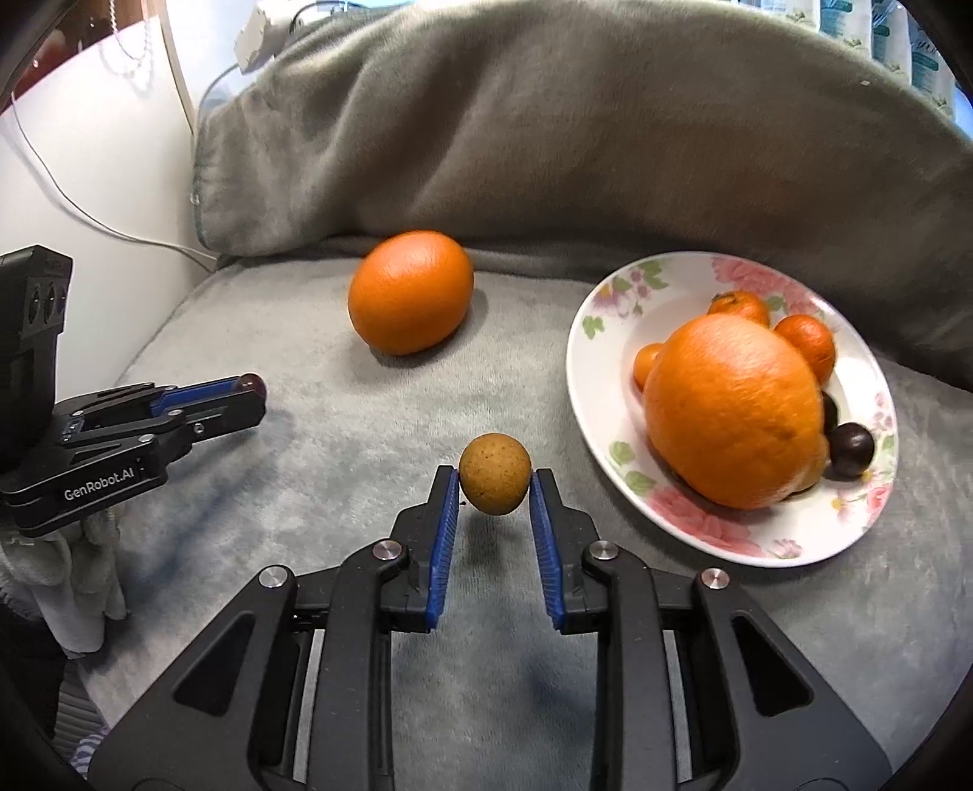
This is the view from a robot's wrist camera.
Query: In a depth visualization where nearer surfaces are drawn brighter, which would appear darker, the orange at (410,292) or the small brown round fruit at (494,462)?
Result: the orange
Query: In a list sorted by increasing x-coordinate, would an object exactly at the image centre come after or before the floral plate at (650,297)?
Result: before
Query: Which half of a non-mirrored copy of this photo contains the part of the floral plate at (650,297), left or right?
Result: right
